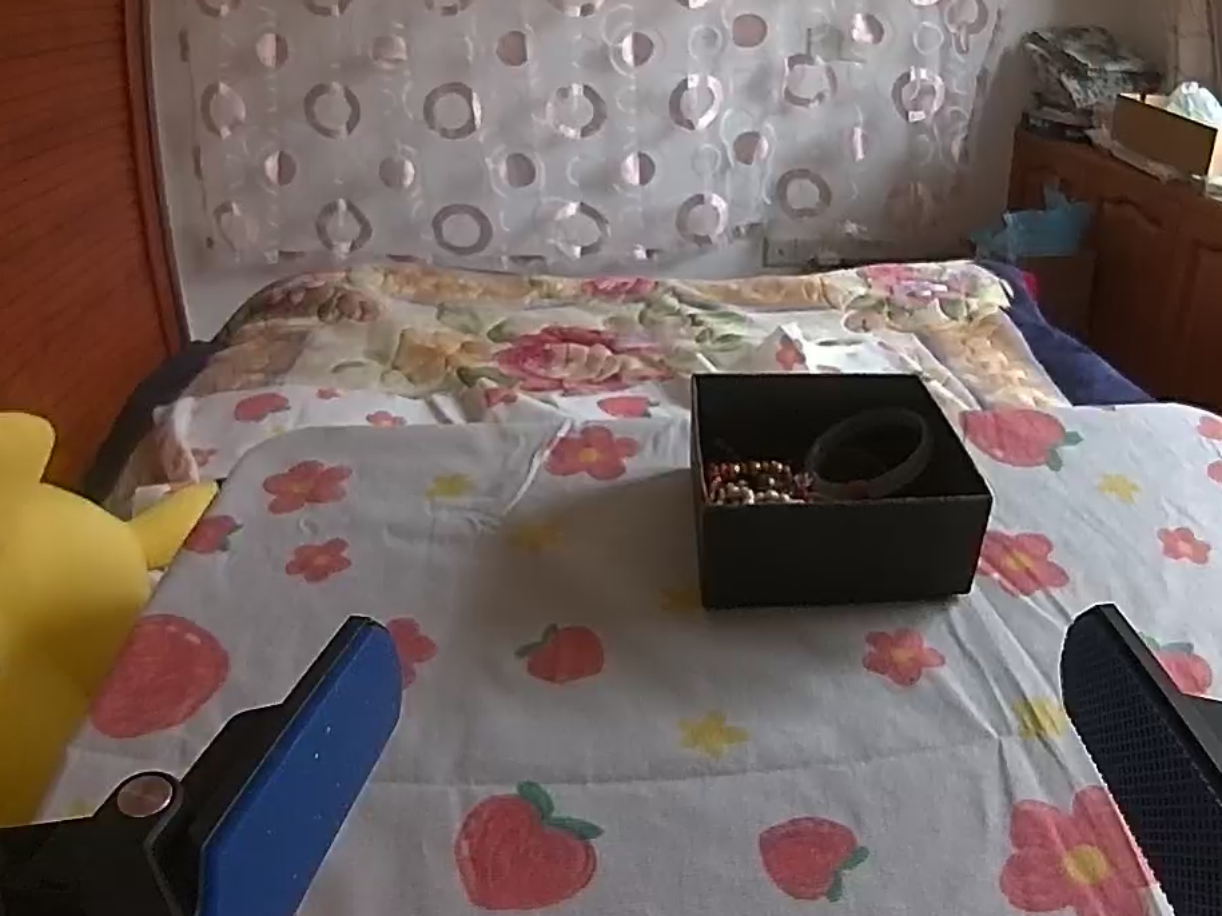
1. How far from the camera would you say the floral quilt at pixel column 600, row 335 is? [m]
about 1.303 m
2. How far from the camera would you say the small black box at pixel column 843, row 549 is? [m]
about 0.347 m
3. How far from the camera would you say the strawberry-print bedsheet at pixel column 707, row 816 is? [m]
about 0.259 m
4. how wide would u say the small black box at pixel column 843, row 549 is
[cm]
about 14.1 cm
